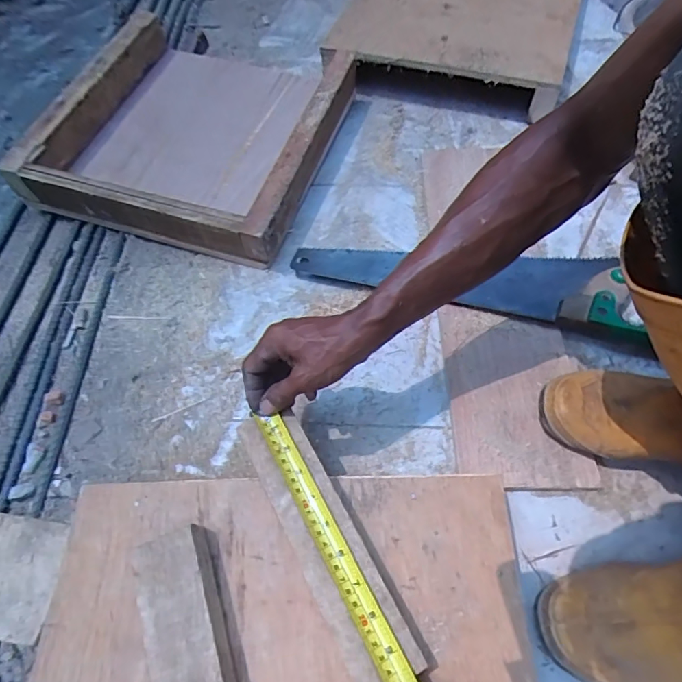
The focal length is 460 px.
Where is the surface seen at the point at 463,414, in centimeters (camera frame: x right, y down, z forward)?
(14.0, 8.4, 51.9)

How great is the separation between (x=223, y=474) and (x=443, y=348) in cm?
30.0

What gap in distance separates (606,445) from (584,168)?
0.904 feet

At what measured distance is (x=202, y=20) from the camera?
1.014 meters

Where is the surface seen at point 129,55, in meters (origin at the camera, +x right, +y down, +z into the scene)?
(-0.349, -0.473, 0.775)

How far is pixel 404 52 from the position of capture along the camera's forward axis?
778 mm

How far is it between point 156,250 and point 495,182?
512 millimetres

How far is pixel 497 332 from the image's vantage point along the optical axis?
22.42 inches

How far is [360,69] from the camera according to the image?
2.580ft

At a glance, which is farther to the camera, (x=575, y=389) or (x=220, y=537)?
(x=575, y=389)

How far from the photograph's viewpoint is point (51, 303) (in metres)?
0.649

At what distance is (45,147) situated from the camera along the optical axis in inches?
27.54

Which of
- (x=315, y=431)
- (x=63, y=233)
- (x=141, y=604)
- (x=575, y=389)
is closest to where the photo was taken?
(x=141, y=604)

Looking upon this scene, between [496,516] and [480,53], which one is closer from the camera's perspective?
[496,516]

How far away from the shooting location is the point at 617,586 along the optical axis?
39.6 centimetres

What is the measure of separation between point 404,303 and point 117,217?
49.5cm

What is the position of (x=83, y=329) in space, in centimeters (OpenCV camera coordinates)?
(-34.6, -1.5, 62.7)

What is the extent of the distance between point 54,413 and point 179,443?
16.3 centimetres

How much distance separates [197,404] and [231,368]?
60 mm

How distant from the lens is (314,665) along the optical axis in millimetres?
363

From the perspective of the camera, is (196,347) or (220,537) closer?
(220,537)

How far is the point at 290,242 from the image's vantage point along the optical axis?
686 mm

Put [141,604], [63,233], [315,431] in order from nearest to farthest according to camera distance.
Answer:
[141,604]
[315,431]
[63,233]
